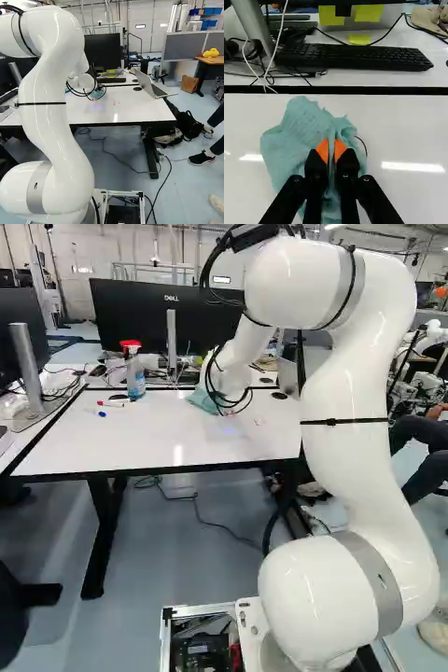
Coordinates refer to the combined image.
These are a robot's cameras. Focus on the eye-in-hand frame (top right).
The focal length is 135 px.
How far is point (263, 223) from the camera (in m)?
0.088
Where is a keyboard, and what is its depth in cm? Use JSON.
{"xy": [356, 57], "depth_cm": 38.2}
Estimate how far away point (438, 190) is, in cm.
20.5
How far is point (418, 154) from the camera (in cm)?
24.1
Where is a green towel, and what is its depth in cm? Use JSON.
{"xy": [294, 131], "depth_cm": 19.6}
